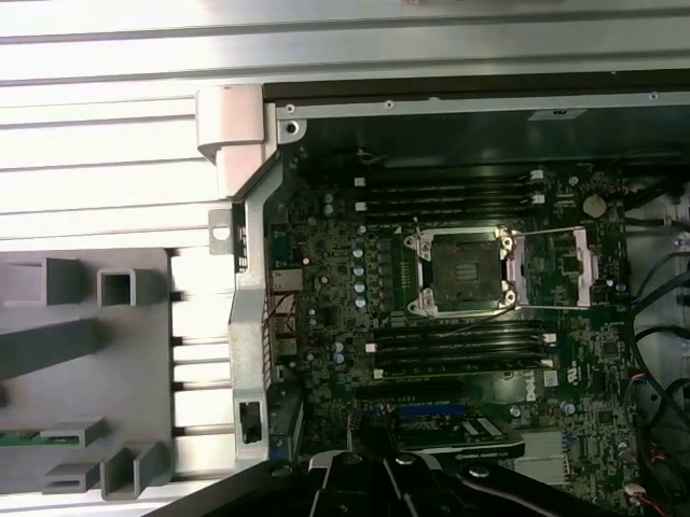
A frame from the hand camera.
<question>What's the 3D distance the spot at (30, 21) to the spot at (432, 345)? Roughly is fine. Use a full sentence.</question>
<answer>The distance from the spot at (30, 21) to the spot at (432, 345) is 46 centimetres.</answer>
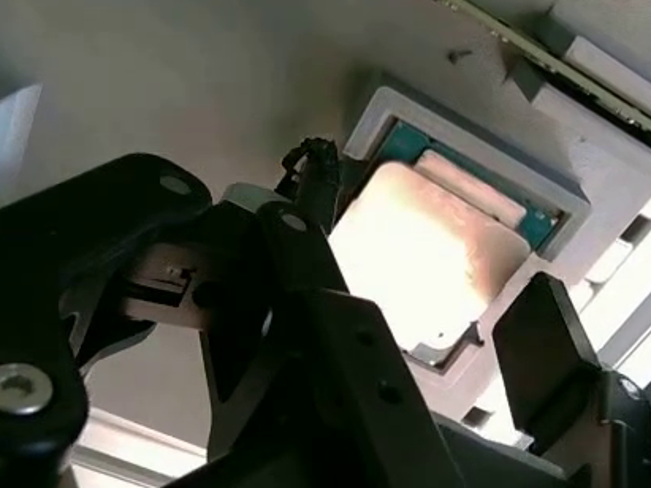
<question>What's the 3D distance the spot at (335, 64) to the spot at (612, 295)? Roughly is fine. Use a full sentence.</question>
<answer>The distance from the spot at (335, 64) to the spot at (612, 295) is 10 centimetres.</answer>
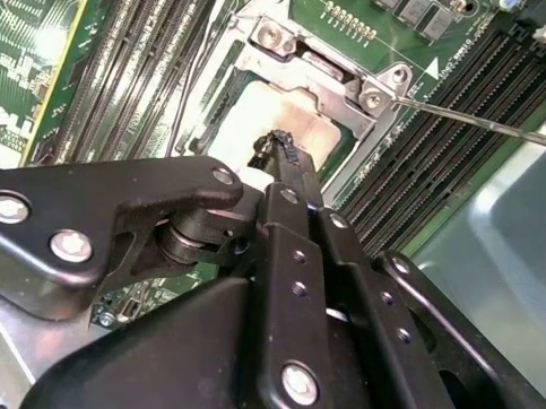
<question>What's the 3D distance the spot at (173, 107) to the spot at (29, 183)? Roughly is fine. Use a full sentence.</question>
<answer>The distance from the spot at (173, 107) to the spot at (29, 183) is 11 centimetres.</answer>
